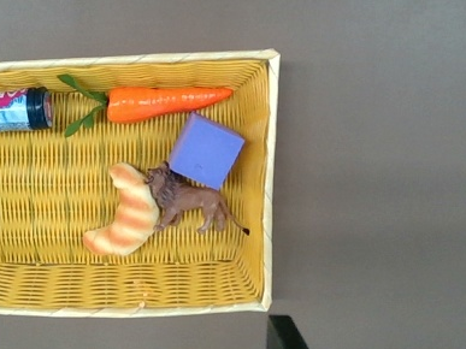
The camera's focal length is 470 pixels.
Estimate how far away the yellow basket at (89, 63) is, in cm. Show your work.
Real size ≈ 28.7 cm
Edges: (94, 59), (103, 317)
Size in pixels = √((103 − 94)² + (317 − 59)²) = 258 px
Depth = focal length × real size ÷ size in pixels = 470 × 28.7 ÷ 258 = 52.3 cm
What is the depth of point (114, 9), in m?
0.53
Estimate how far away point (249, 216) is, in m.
0.54
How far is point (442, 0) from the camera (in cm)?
51.8
